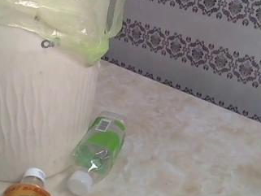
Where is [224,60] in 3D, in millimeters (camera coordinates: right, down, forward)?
(221, -89, 765)

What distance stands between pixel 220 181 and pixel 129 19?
1.651ft

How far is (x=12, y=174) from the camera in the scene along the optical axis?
1.521 ft

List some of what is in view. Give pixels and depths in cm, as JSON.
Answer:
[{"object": "green-label bottle", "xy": [97, 147], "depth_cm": 48.3}, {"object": "bin", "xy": [16, 98], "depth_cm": 38.8}]

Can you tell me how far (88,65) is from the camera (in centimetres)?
43.1

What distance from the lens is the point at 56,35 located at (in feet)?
1.17

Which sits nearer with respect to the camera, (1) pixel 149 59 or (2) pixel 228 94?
(2) pixel 228 94

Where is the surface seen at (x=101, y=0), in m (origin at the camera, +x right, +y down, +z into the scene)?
(-0.035, -0.116, 0.373)

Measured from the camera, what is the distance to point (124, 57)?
92.5 cm

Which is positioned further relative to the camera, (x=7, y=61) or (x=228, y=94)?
(x=228, y=94)

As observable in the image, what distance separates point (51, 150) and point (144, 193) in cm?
15.3

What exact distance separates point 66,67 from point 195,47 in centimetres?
47.0

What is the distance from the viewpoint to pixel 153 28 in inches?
32.98

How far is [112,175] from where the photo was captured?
516mm

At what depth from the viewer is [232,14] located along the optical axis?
71.2cm

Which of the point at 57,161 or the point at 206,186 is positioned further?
the point at 206,186

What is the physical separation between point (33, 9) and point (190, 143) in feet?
1.30

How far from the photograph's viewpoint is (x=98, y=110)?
2.171 ft
